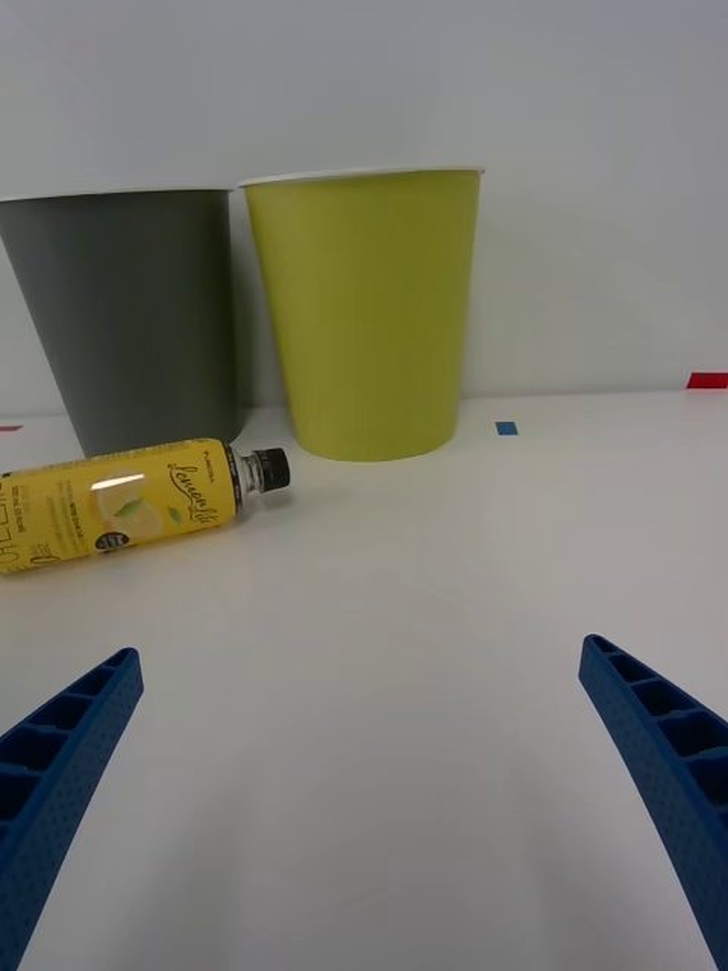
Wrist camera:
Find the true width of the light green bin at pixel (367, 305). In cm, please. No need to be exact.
17
